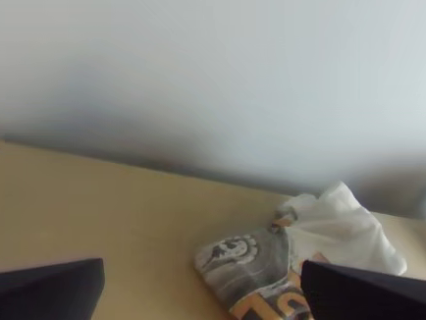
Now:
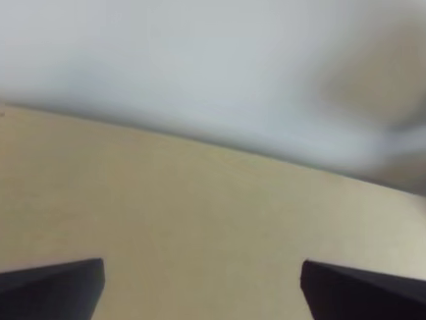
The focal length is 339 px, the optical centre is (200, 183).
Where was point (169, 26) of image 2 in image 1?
[152, 63]
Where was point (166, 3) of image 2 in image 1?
[148, 42]
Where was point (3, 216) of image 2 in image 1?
[4, 250]
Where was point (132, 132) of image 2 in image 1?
[119, 166]
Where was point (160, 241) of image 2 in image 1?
[144, 272]
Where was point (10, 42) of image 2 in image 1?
[4, 78]
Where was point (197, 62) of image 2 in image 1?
[181, 96]
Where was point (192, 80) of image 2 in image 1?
[177, 113]
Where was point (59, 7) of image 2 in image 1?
[48, 46]
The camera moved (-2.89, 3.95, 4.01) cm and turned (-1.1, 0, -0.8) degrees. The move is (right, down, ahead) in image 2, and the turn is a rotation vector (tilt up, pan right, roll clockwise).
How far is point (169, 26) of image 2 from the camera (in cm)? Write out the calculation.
In image 1: (152, 63)
Lens distortion: too large to triangulate
Estimated depth ≈ 51.3 cm
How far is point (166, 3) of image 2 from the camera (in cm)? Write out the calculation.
In image 1: (148, 42)
Lens distortion: too large to triangulate
Estimated depth ≈ 48.5 cm
